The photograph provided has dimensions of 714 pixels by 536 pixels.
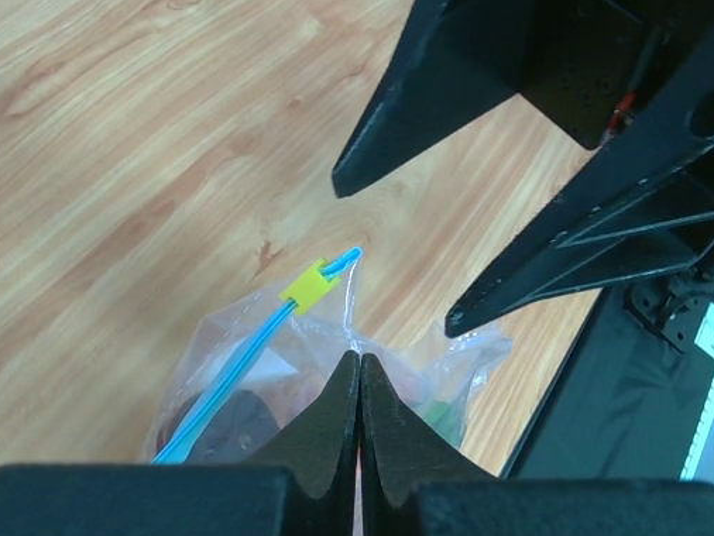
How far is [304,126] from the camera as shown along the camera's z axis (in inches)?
14.59

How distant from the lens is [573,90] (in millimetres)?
177

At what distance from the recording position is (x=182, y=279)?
31.0 centimetres

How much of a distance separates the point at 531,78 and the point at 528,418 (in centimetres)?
24.8

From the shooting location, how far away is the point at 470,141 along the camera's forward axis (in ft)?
1.383

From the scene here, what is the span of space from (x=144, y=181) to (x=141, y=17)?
11.2 centimetres

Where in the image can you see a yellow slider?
(311, 287)

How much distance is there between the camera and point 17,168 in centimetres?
29.6

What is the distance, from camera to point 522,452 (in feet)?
1.170

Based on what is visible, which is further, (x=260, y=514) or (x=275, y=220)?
(x=275, y=220)

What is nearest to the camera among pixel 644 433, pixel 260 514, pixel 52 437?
pixel 260 514

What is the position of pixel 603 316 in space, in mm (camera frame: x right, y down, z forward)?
(188, 37, 415)

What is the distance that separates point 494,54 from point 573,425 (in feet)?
0.932

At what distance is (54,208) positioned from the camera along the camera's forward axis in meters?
0.297

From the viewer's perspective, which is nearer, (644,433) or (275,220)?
(275,220)

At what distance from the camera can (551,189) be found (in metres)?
0.438

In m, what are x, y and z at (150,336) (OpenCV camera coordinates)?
(-0.111, 0.037, 0.294)

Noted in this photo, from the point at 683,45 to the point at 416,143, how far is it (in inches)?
3.17
